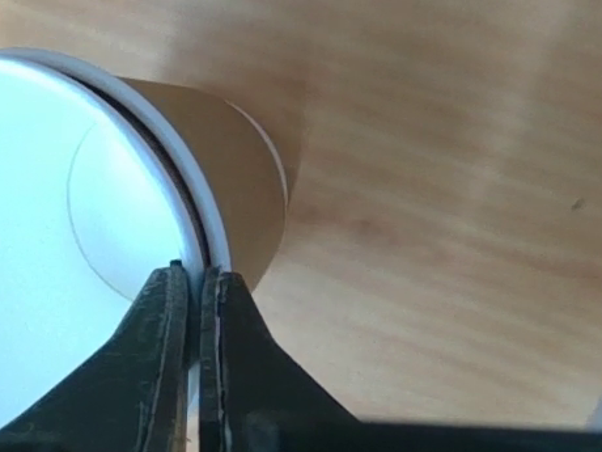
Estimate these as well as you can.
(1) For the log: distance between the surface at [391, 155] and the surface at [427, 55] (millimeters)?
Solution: 29 millimeters
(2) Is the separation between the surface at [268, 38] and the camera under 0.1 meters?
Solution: no
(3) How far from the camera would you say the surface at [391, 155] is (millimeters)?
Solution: 244 millimeters
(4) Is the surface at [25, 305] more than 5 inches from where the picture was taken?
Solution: yes
